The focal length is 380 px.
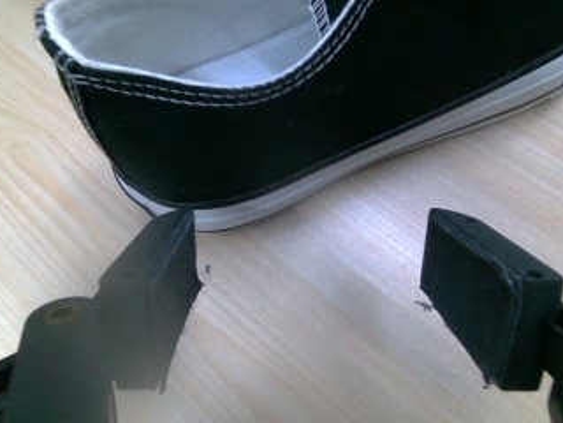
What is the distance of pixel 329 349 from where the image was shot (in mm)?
138

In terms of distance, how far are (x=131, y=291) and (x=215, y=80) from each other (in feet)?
0.35

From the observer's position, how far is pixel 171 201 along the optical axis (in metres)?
0.12

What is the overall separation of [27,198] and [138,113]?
10.1 centimetres

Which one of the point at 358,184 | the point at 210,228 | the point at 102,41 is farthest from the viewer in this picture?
the point at 358,184

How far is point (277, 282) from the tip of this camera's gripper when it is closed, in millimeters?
39

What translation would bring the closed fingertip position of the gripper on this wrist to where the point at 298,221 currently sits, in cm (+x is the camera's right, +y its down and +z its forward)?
(0.0, -0.5, 4.0)

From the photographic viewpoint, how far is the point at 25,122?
6.67 inches

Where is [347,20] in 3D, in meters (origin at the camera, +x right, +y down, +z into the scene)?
(0.017, -0.048, 0.097)

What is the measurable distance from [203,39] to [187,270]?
3.62 inches

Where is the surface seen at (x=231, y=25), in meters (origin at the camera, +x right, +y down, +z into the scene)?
(-0.019, -0.070, 0.143)

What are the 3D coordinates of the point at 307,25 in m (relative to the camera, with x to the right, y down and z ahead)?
(0.010, -0.076, 0.156)

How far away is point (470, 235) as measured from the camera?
85 millimetres

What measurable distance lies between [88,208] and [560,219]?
0.19m

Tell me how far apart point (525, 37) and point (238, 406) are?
0.512 ft

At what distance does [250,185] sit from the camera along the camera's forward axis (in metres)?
0.12

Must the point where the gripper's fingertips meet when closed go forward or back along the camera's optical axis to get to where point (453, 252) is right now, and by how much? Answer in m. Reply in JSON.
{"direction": "back", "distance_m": 0.025}

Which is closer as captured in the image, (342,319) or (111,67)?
(111,67)

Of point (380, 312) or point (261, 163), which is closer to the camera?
point (261, 163)

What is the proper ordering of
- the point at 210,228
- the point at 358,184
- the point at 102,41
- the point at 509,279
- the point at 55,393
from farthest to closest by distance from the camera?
the point at 358,184, the point at 210,228, the point at 102,41, the point at 509,279, the point at 55,393

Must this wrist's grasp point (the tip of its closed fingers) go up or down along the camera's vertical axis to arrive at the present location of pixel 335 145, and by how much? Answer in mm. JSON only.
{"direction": "up", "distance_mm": 29}

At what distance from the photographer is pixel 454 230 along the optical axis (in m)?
0.09

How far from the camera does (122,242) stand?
15.2cm

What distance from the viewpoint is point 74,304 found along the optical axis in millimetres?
66

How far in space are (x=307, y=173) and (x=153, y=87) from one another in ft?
0.18

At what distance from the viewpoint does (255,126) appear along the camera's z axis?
4.10 inches

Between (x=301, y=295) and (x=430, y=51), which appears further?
(x=301, y=295)
